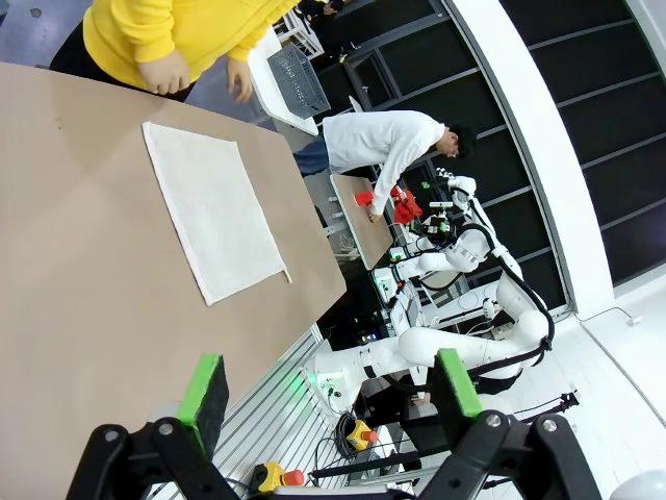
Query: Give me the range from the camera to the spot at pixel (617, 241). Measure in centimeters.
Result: It's about 326.1 centimeters away.
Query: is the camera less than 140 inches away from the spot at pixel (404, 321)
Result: Yes.
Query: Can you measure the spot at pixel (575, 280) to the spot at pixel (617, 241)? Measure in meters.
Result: Approximately 0.674 meters.
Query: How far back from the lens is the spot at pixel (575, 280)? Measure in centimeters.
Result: Somewhere near 342.8 centimeters.
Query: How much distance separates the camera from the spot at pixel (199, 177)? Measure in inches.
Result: That's 28.2 inches.
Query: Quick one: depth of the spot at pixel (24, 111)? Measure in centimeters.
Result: I'd estimate 35.7 centimeters.
